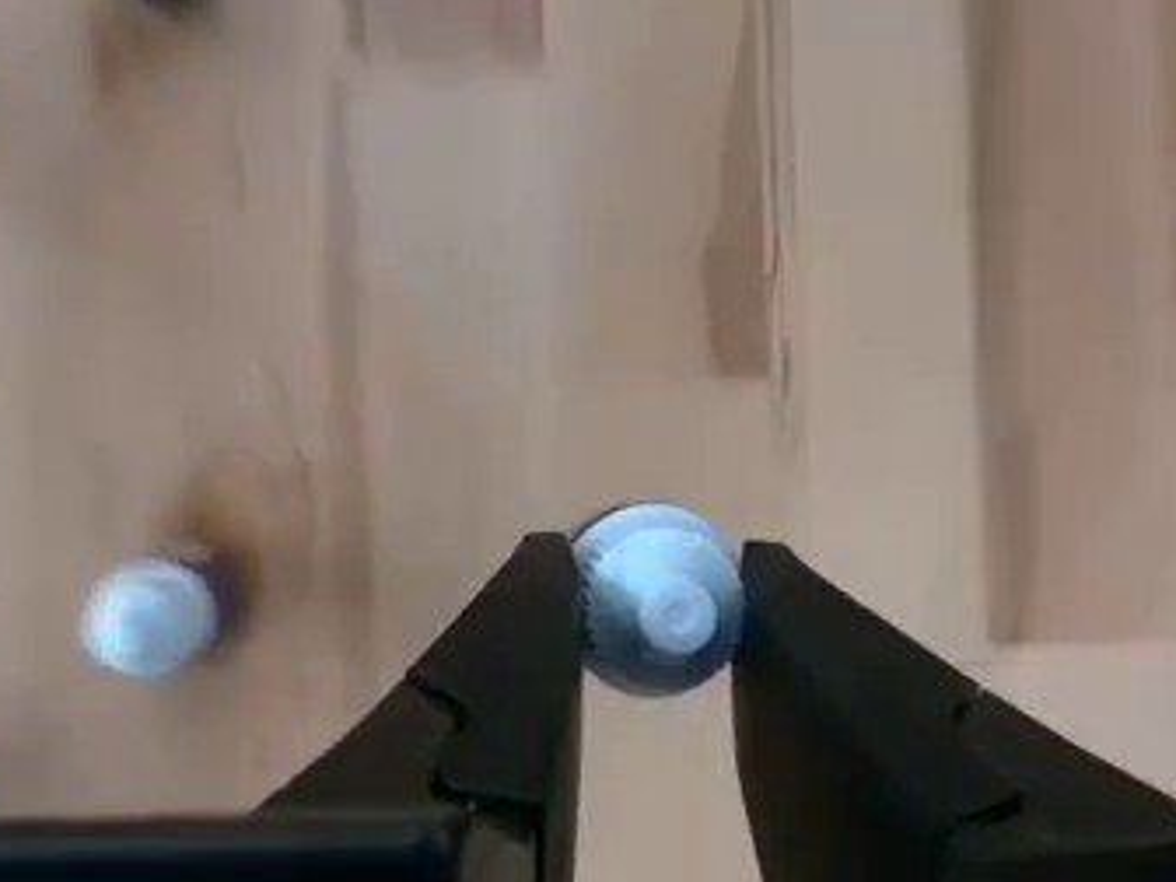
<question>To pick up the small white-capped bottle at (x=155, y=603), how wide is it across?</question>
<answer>23 millimetres</answer>
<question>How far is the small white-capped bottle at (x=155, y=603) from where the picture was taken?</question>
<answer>179 millimetres</answer>
